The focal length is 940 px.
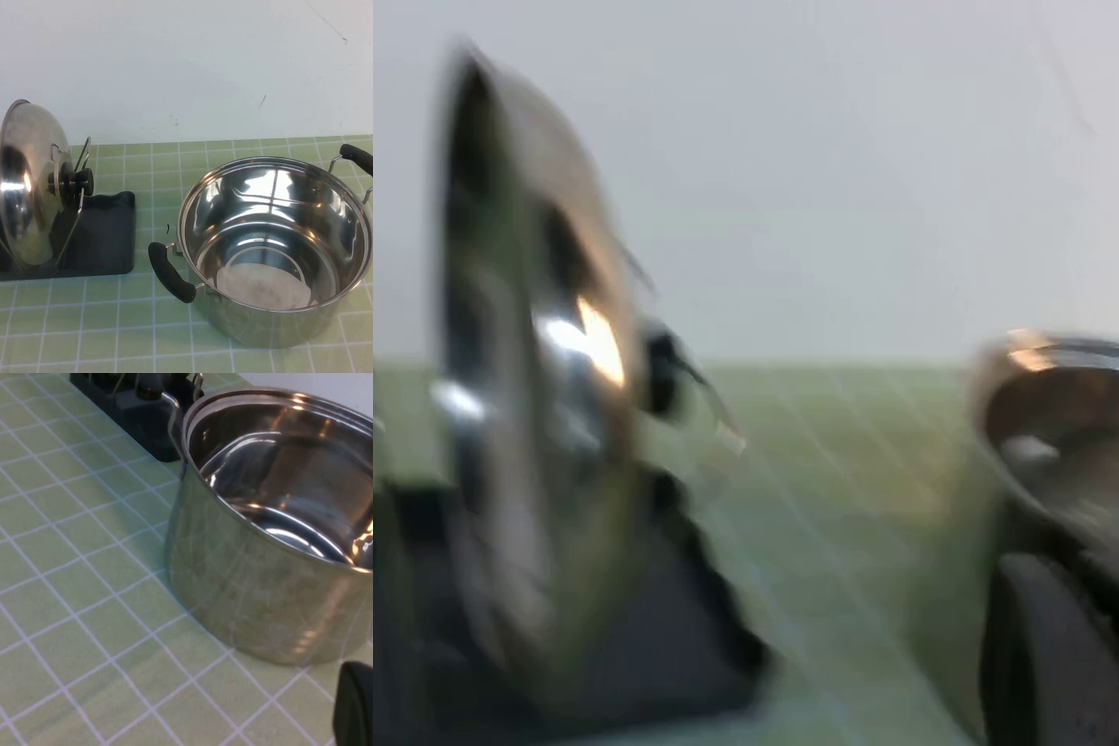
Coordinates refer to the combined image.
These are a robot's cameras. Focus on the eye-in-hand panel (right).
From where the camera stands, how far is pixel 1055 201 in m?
0.738

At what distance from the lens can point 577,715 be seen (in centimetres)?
40.3

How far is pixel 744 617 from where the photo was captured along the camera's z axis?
0.493 meters

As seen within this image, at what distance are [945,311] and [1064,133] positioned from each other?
0.154 meters

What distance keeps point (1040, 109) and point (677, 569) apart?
0.422 m

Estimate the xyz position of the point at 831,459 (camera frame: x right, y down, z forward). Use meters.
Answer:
(0.058, 0.059, 0.648)

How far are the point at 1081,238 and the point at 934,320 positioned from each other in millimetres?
133

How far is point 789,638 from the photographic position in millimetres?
487

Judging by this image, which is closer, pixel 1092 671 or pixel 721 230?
pixel 1092 671

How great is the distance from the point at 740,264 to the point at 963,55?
0.202 meters

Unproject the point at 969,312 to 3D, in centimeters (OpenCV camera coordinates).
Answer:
(18.0, -4.8, 76.8)

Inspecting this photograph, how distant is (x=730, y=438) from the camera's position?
0.644m

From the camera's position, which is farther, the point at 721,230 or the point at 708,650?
the point at 721,230

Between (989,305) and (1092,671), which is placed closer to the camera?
(1092,671)

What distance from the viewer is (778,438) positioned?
657mm

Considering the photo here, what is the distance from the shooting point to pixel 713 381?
0.710 m

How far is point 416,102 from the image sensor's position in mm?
524
